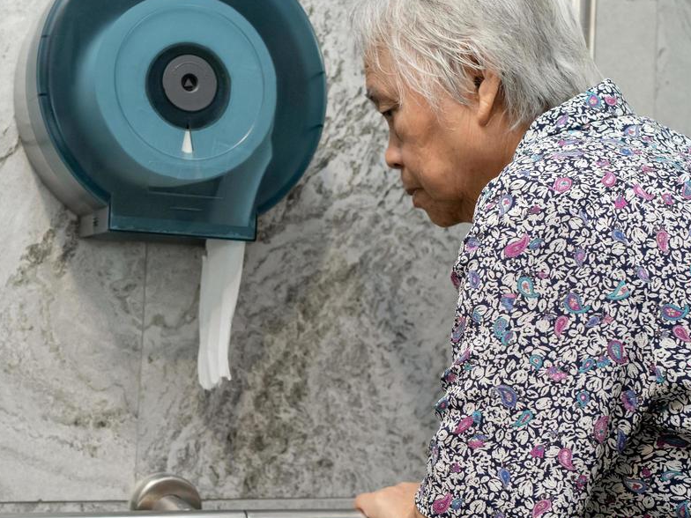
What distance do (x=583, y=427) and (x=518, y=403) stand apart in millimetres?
45

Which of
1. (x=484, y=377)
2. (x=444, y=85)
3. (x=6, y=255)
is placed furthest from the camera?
(x=6, y=255)

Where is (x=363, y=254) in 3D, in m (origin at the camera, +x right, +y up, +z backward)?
(0.02, 0.01, -1.35)

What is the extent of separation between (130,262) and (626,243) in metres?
0.60

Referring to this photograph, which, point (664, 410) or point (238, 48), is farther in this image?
point (238, 48)

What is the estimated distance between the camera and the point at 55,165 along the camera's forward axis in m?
1.15

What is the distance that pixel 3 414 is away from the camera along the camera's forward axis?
3.90 ft

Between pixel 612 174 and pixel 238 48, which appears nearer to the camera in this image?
pixel 612 174

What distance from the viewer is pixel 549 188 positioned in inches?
32.7

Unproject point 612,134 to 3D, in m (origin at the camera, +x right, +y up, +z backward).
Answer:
(0.21, 0.10, -0.92)

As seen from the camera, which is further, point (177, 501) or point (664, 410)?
point (177, 501)

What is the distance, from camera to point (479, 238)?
33.1 inches

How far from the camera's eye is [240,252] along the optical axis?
1212mm

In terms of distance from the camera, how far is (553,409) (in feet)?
2.60

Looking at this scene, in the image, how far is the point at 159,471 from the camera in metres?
1.24

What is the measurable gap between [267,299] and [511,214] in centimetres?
52

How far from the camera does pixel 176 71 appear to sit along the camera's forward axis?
1114mm

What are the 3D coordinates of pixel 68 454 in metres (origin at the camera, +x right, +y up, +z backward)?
(-0.28, -0.20, -1.21)

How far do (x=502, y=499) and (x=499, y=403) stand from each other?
0.07m

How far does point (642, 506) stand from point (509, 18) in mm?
395

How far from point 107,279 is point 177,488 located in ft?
0.75

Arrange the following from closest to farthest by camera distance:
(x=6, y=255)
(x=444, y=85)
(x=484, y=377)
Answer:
(x=484, y=377), (x=444, y=85), (x=6, y=255)

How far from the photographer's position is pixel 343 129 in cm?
135
